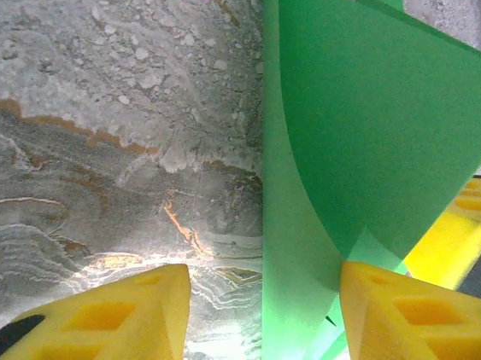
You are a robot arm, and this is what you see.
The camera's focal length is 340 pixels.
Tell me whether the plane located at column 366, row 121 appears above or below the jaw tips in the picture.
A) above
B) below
A

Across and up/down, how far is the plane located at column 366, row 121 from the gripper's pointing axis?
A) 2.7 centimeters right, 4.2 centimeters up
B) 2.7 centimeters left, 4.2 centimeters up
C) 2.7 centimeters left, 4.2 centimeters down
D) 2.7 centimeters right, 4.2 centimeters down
A

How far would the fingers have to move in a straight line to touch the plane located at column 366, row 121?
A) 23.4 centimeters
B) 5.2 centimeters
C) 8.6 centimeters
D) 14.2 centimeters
B

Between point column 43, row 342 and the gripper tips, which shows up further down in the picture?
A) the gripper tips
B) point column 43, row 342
B

